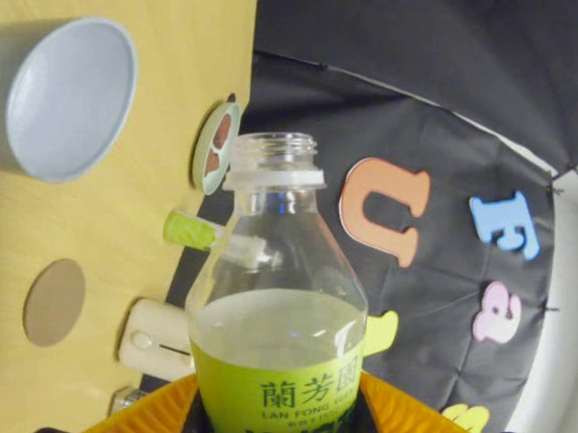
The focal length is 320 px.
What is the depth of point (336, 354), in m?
0.093
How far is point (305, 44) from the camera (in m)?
0.826
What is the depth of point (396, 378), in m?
0.864
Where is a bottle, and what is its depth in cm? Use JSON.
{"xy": [277, 306], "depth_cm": 9.5}
